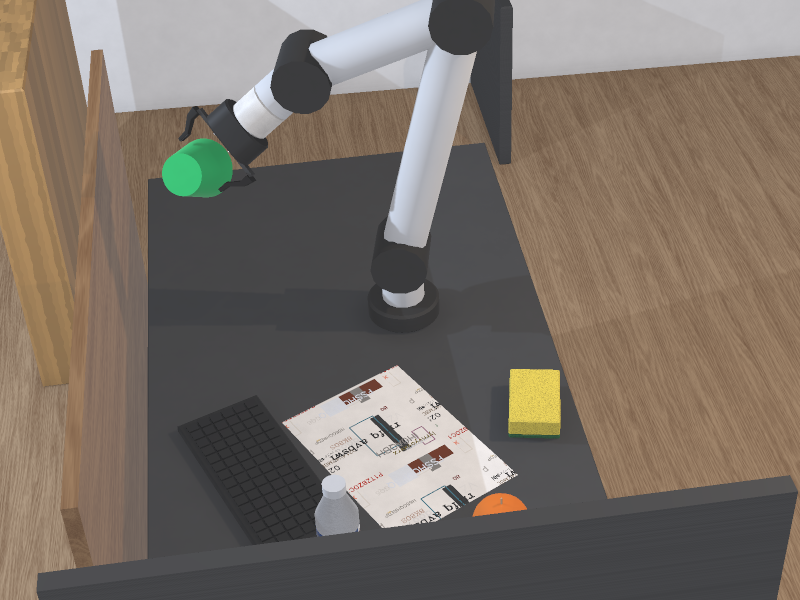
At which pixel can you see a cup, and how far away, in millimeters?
(198, 169), 2108 millimeters

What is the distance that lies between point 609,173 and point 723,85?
58.1cm

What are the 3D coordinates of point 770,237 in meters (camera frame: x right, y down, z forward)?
(0.928, -0.157, 3.548)

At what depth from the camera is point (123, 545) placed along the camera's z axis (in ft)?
6.49

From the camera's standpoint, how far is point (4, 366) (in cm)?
327.7

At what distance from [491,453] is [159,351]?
57.0 centimetres

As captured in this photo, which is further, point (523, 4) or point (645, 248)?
point (523, 4)

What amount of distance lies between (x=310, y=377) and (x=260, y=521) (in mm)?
315

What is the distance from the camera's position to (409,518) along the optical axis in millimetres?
1949

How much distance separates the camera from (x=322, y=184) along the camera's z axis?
2596mm

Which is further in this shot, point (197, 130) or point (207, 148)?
point (197, 130)

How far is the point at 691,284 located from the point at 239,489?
5.686 feet

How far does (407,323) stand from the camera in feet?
7.36

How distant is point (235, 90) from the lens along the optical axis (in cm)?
413.7

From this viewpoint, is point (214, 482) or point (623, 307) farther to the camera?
point (623, 307)

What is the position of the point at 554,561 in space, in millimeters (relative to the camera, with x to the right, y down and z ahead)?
(136, 230, 1247)

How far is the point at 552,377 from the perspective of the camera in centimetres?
211.1

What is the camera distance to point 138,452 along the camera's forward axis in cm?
229.6
